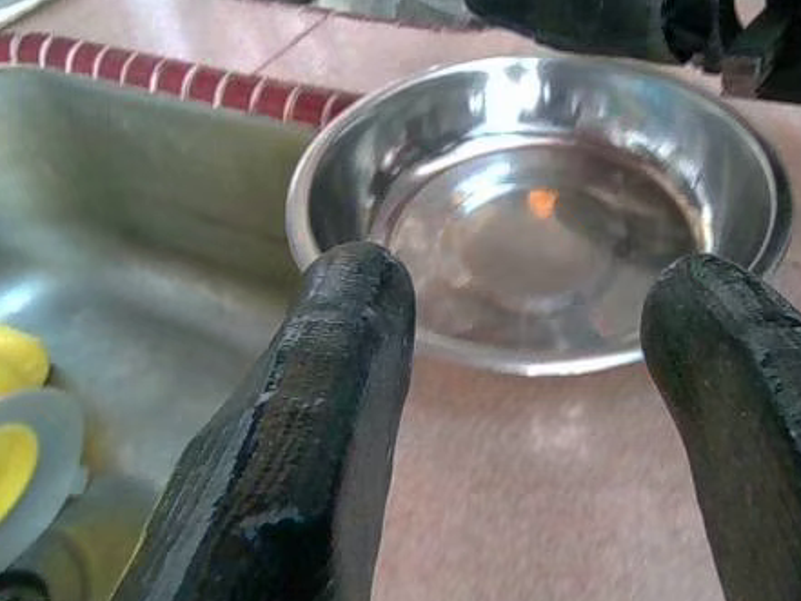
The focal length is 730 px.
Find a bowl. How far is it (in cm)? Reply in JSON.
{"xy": [534, 187], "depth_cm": 25.1}
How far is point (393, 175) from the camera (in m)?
0.272
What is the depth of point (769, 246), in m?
0.193
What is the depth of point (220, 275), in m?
0.417
